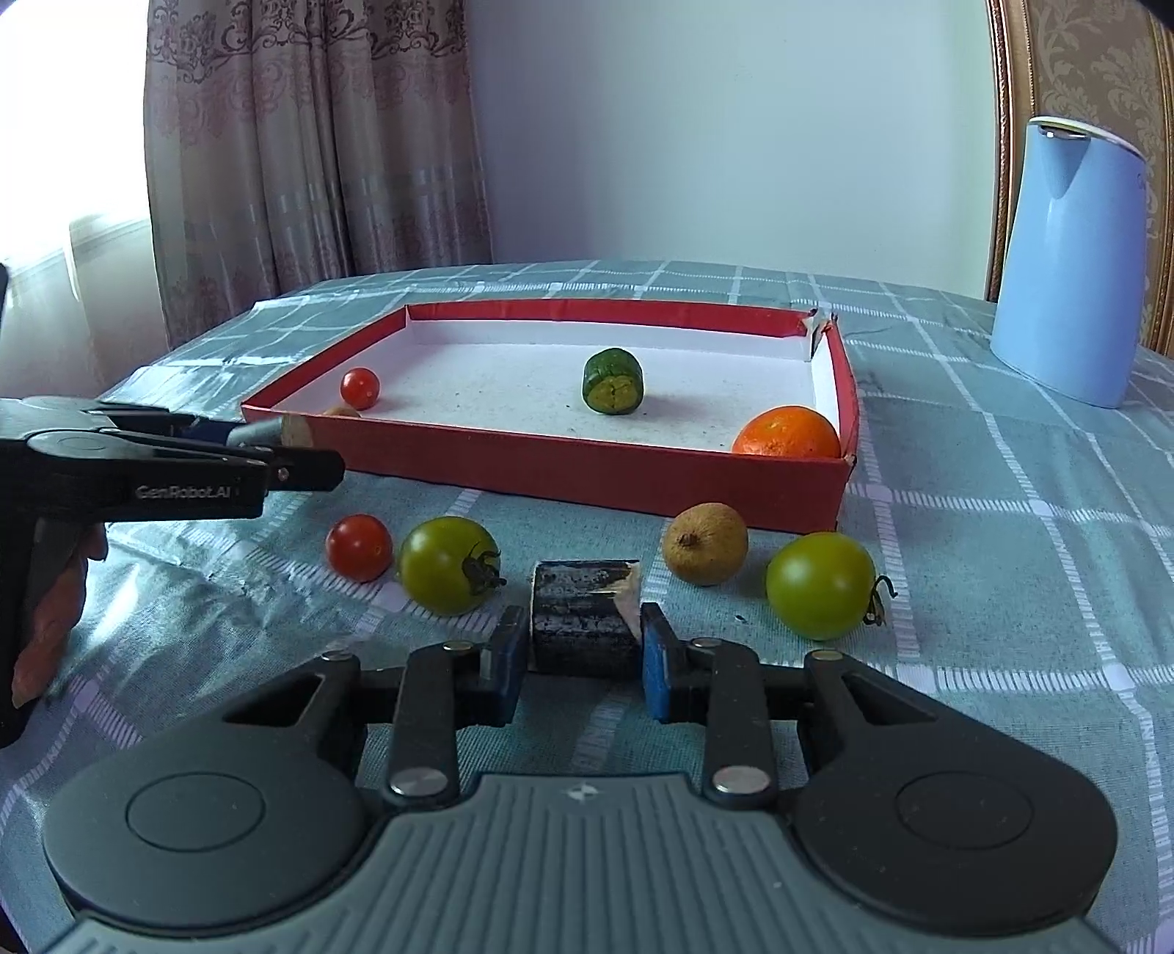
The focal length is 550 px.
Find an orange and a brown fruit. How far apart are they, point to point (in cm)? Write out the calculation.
Orange: pixel (792, 432), depth ≈ 19.9 cm
Brown fruit: pixel (706, 541), depth ≈ 17.6 cm
Difference across the image ≈ 5.6 cm
Depth difference = 19.9 − 17.6 = 2.3 cm
Total distance = √(difference across the image² + depth difference²) = √(5.6² + 2.3²) = 6.1 cm
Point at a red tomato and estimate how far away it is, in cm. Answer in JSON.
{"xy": [360, 555], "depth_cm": 19.2}
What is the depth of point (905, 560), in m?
0.187
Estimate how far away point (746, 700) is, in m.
0.076
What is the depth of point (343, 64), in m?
0.823
